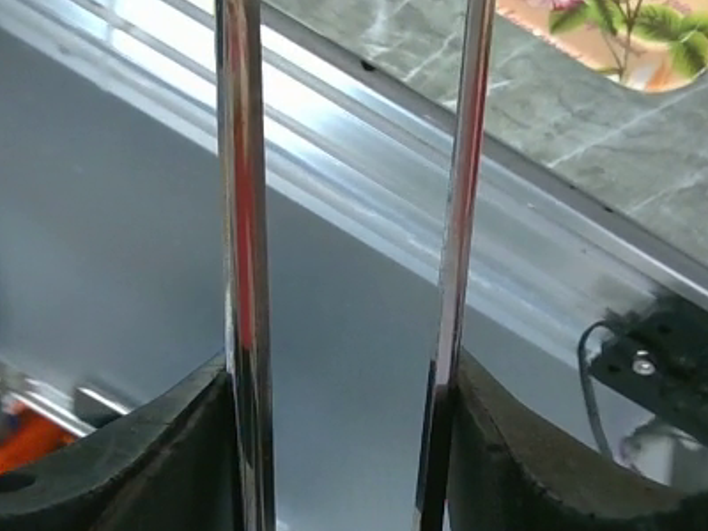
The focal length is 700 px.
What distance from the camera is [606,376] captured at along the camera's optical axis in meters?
0.37

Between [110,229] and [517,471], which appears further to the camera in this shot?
[110,229]

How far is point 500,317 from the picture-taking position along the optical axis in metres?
0.38

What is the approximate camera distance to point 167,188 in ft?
1.36

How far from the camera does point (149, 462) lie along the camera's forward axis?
83mm

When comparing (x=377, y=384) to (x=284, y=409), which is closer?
(x=377, y=384)

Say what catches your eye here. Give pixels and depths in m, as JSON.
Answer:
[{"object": "aluminium rail", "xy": [324, 96], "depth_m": 0.331}]

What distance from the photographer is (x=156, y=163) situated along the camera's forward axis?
40.7cm

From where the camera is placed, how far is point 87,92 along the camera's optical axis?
39.0cm

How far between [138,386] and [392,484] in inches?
9.22

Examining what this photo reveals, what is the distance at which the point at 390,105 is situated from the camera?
320 millimetres

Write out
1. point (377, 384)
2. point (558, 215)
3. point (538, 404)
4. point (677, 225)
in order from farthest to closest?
1. point (377, 384)
2. point (538, 404)
3. point (558, 215)
4. point (677, 225)

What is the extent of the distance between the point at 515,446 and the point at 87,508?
5.0 cm

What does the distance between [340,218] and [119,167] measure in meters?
0.14

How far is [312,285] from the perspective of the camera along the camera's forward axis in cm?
42.4

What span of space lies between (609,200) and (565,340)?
96 millimetres

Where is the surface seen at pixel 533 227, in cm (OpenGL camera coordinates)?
(8.6, 1.8, -33.3)

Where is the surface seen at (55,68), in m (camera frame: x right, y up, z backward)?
(-0.165, 0.109, -0.387)
